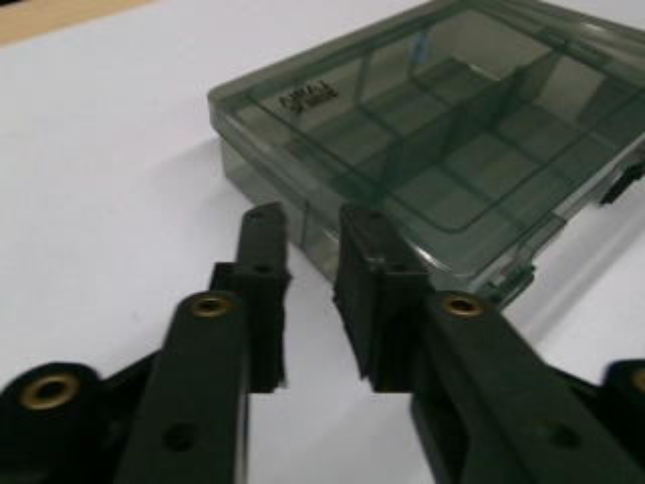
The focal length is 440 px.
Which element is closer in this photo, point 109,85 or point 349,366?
point 349,366

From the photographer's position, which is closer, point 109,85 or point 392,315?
point 392,315

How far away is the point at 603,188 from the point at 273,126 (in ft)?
0.543

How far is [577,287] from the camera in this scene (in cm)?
20.5

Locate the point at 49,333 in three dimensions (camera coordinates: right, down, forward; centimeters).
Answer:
(-10.6, 3.6, 16.1)

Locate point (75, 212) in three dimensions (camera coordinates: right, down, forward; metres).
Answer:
(-0.117, -0.014, 0.196)

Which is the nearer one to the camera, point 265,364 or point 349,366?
point 265,364

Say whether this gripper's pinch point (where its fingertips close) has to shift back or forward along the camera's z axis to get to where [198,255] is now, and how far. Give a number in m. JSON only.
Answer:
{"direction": "forward", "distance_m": 0.079}

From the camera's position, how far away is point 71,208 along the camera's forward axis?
0.197m

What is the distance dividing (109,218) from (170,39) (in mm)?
158

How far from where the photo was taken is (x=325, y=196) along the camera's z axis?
0.525 feet

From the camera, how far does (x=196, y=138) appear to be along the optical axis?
0.235 m

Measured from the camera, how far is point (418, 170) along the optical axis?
0.749 ft

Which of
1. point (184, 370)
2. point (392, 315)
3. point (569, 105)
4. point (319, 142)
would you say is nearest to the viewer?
point (184, 370)

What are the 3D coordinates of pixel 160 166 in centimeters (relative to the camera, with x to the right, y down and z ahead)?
(-8.4, -3.9, 22.0)

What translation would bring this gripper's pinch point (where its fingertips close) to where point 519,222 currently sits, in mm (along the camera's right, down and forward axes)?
(63, -8, 35)

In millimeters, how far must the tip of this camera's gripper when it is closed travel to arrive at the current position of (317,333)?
73

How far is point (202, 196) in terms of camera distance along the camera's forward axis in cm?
21.1

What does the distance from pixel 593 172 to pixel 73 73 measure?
0.279 m

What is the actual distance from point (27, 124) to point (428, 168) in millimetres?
221

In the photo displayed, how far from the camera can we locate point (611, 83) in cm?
24.9

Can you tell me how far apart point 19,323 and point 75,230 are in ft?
0.157

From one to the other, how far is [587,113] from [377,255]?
24.0 centimetres

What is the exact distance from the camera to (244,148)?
17.9 centimetres

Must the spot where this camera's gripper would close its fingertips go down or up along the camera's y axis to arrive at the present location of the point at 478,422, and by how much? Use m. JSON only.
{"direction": "down", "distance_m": 0.021}

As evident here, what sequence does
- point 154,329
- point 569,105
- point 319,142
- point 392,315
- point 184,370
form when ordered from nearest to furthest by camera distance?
point 184,370, point 392,315, point 154,329, point 319,142, point 569,105

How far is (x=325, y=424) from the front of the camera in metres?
0.155
